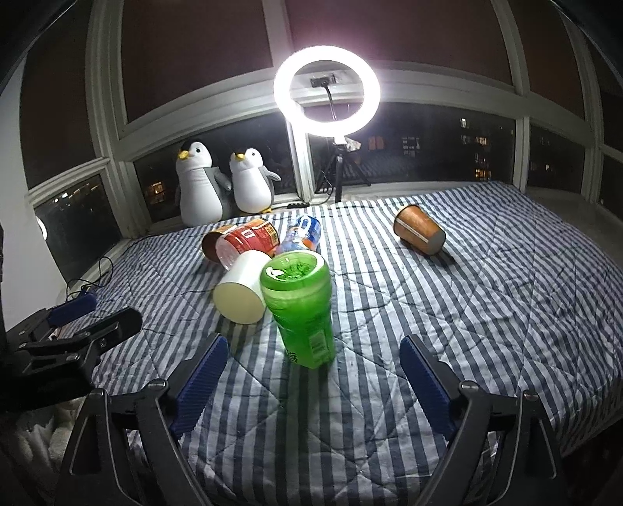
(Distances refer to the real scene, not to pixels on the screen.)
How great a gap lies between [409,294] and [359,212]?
1.073ft

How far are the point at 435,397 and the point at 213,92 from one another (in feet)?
2.752

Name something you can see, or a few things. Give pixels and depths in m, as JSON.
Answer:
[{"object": "bed", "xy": [467, 311], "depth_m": 0.278}, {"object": "brown cup", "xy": [420, 230], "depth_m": 0.384}, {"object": "white cup", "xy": [243, 292], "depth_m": 0.299}, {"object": "striped quilt", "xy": [428, 296], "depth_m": 0.319}]

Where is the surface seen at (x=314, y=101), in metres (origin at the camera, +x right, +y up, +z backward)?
(0.004, 0.489, -0.572)

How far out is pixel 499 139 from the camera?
62.2 cm

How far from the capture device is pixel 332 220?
58.9cm

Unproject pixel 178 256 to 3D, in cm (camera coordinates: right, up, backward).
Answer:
(-35.0, 3.6, -55.6)

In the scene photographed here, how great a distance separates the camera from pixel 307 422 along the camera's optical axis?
20.3cm

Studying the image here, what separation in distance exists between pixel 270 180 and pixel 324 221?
25.4 cm

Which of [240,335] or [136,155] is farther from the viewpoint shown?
[136,155]

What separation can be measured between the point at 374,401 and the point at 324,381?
59 mm

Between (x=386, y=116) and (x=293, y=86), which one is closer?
(x=293, y=86)

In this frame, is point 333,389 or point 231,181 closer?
point 333,389

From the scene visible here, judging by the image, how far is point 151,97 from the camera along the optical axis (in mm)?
538

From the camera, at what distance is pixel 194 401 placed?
2.96 inches

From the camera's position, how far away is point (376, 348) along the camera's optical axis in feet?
0.868

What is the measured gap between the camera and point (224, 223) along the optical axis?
668 mm

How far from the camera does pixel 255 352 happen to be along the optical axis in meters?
0.284
